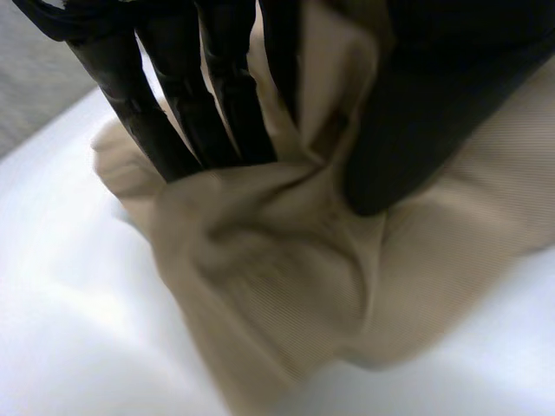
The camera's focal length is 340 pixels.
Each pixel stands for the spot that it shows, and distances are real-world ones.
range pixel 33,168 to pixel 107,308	0.29 meters
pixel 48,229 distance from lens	0.39 meters
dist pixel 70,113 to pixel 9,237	0.25 meters
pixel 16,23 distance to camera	0.50 meters
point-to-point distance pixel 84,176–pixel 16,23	0.27 meters
